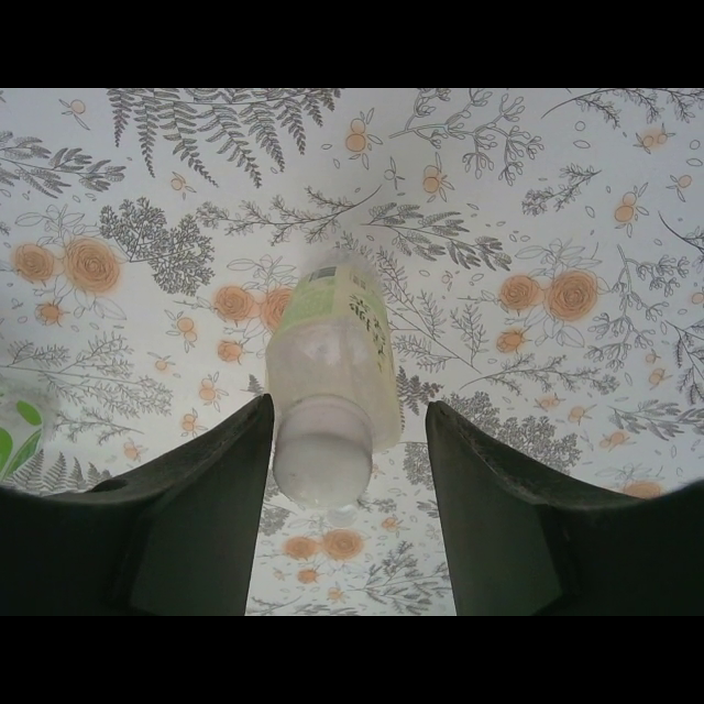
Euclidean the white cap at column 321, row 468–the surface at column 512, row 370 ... 259 mm
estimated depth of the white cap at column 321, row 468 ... 130 mm
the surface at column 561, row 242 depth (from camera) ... 311 mm
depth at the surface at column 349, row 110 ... 278 mm
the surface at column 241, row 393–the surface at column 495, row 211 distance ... 239 mm
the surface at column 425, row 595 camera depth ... 446 mm
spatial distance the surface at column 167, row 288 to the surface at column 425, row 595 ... 389 mm
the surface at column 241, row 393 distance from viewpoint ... 356 mm
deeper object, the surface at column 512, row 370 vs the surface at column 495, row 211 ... The surface at column 512, row 370
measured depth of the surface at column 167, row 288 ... 323 mm
